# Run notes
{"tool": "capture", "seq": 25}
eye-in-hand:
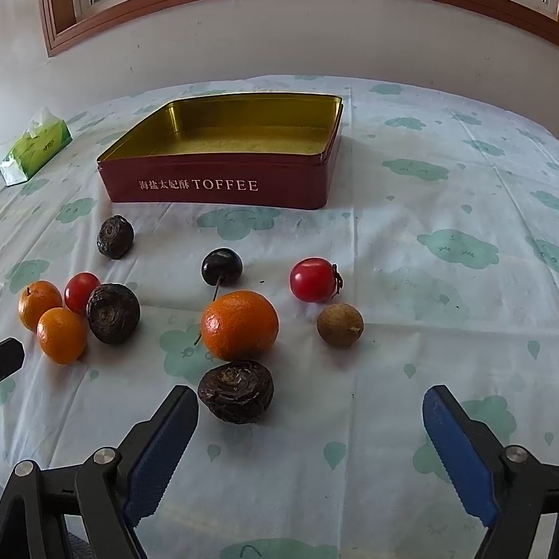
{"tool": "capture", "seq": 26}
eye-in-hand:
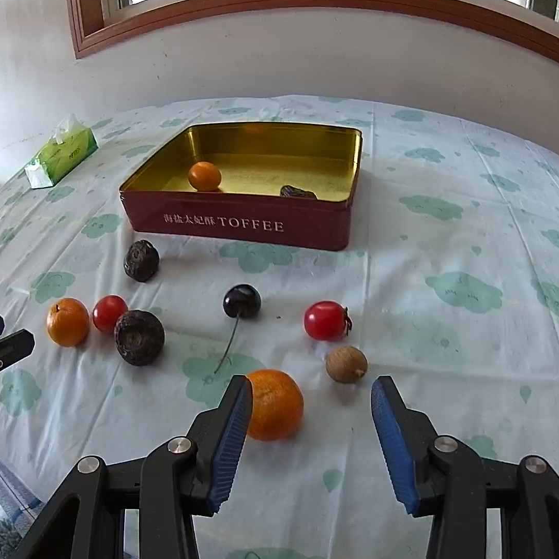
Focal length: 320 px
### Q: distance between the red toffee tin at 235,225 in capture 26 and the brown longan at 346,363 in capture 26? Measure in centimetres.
16.3

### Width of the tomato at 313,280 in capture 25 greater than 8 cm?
no

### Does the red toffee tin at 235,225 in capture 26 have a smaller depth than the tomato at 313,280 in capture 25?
no

